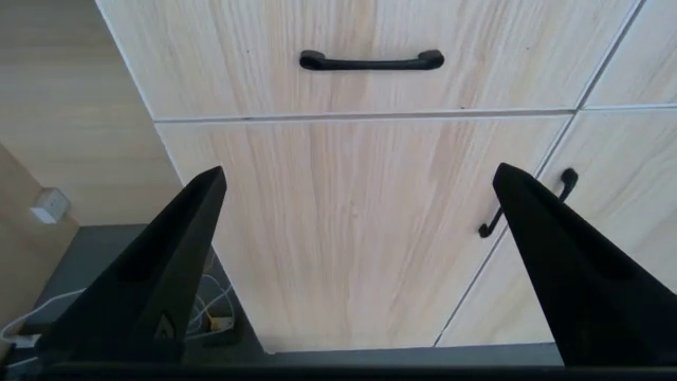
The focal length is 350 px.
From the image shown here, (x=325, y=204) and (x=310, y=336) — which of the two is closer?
(x=325, y=204)

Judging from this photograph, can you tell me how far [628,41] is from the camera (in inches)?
14.09

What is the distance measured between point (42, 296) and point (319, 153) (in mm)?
1152

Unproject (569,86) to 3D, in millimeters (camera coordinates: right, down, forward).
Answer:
(266, -121, 395)

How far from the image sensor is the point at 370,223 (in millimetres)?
570

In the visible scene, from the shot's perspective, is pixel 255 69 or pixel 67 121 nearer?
pixel 255 69

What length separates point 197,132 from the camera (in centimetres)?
39.0

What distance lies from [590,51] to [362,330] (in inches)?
31.74

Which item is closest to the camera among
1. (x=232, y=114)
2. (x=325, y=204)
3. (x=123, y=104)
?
(x=232, y=114)

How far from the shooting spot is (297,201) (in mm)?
507

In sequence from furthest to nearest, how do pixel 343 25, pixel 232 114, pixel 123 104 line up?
1. pixel 123 104
2. pixel 232 114
3. pixel 343 25

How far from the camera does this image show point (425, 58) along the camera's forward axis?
328mm

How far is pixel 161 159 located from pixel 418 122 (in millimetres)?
919

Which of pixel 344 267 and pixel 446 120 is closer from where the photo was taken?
pixel 446 120

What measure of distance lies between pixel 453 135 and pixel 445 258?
31.2 centimetres

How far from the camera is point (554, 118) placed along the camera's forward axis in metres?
0.431

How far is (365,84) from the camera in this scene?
0.358 meters

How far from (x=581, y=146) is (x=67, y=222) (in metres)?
1.471

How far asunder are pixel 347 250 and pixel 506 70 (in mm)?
380

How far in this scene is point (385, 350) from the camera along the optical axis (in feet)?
3.349

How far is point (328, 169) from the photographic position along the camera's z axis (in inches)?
18.01

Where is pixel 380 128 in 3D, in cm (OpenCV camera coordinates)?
(5.2, -7.5, 40.9)

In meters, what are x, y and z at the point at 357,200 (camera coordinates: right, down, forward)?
(0.031, 0.012, 0.517)
